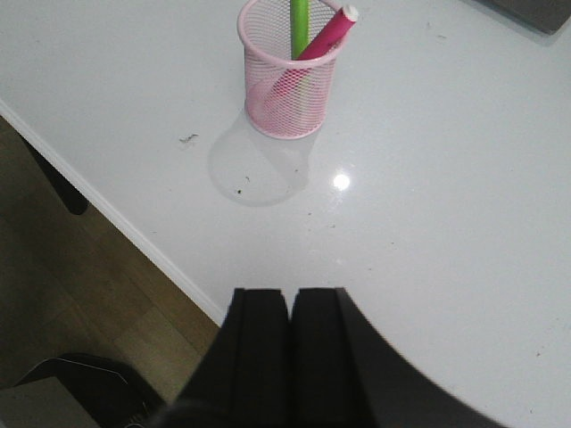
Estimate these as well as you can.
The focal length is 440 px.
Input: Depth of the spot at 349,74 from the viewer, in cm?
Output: 46.7 cm
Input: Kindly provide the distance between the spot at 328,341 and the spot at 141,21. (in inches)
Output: 19.1 in
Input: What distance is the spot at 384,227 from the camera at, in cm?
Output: 38.3 cm
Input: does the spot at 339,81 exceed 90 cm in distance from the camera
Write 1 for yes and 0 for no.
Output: 0
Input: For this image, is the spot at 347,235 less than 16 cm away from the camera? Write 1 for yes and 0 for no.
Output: 0
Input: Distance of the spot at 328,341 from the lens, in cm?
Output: 9.5 cm
